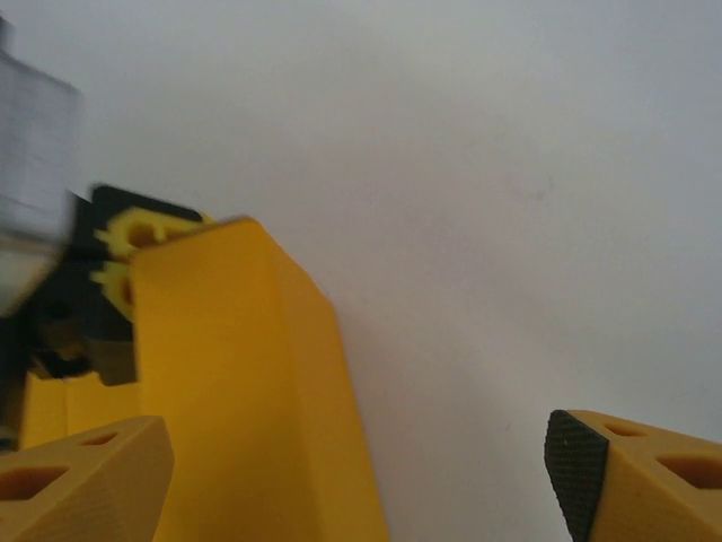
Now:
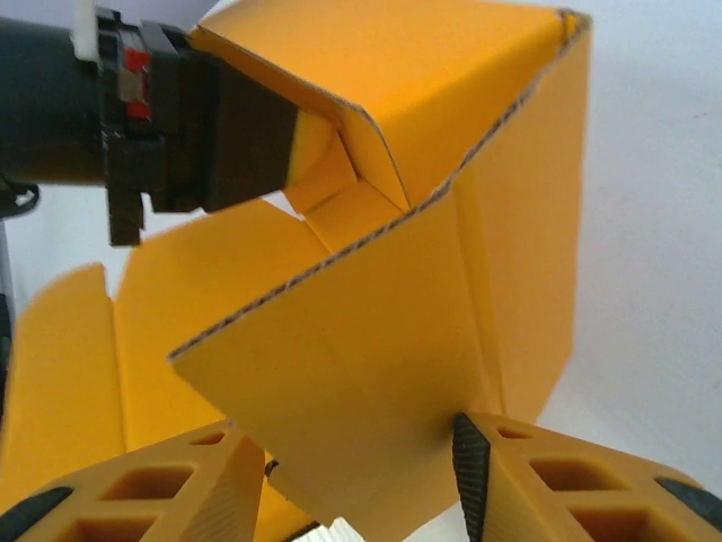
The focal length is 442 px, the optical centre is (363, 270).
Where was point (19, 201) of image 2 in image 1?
moved
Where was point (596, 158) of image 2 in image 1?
[394, 175]
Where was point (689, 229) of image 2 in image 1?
[476, 257]
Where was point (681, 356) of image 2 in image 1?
[466, 393]
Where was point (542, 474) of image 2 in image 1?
on the gripper
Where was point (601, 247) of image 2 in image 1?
[398, 278]
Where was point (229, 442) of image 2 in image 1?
on the gripper
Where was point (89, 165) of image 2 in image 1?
moved
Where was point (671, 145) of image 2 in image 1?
[463, 162]
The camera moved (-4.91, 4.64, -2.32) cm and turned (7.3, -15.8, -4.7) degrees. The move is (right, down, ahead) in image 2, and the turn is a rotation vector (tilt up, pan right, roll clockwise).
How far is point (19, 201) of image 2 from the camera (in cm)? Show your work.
Same point in image 1: it moved, so can't triangulate
Depth by eye ≈ 14.2 cm
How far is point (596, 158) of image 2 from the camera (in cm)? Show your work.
Same point in image 1: (394, 175)
Lens distortion: small
Without the rotation = (394, 175) rotated by (-7.3, 15.8, 4.7) degrees = (526, 237)
Disparity in y = 237 − 158 = 79 px
Pixels from centre = 237 − 270 = -33 px
Depth = (focal length × move down − pixels from centre × move ahead) / disparity = (442 × 4.64 − (-33) × (-2.32)) / 79 = (2050.88 − 76.56) / 79 = 1974.32 / 79 = 25.0 cm
